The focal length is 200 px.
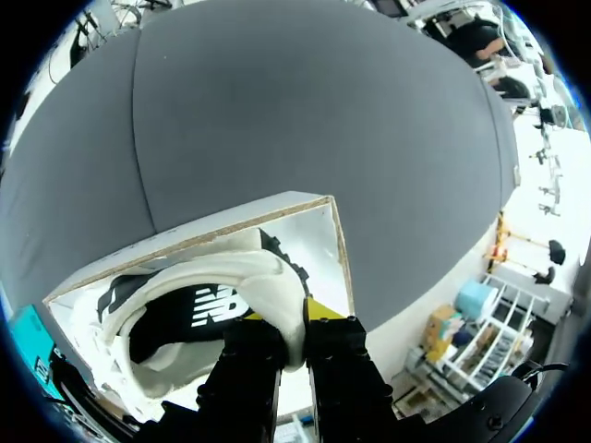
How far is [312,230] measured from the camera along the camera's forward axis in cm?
14.3

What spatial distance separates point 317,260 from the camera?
15.0 centimetres

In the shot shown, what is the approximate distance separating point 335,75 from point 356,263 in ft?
0.934

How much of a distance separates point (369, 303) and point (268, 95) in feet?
1.182

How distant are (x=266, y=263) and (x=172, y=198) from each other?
0.525ft

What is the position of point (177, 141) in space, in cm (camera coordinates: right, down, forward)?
(-13.6, -9.7, 17.8)

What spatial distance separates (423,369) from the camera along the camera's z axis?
1.761 meters

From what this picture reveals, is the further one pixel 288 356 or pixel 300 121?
pixel 300 121

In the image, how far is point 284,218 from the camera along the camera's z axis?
0.134m

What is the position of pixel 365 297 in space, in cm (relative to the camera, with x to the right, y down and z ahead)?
(11.9, 12.3, 30.8)

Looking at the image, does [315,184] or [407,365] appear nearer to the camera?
[315,184]

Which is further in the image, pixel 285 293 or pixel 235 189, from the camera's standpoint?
pixel 235 189

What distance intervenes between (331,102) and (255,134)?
11.3 centimetres

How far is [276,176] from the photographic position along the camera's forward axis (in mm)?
222

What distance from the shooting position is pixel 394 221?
11.47 inches

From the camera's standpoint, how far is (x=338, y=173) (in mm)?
245

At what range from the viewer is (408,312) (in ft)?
5.325

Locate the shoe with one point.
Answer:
[208, 291]
